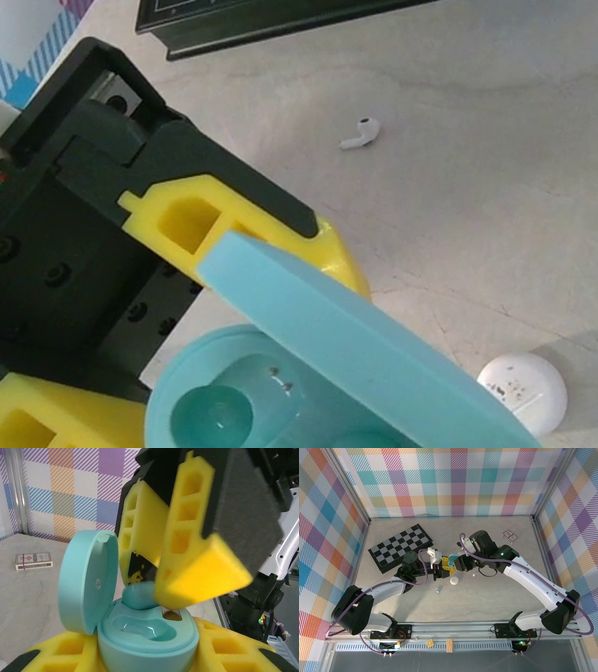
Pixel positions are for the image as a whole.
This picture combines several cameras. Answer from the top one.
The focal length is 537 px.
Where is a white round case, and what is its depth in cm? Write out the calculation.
Location: (523, 391)
Edge pixels: (498, 356), (562, 418)
Size in pixels = √((562 − 498)² + (418 − 356)²) = 89 px
Actual size ≈ 4.6 cm
Distance from the camera = focal length × actual size / size in pixels = 537 × 4.6 / 89 = 27.8 cm
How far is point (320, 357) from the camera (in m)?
0.06
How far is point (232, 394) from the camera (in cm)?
10.1
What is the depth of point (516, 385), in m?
0.29
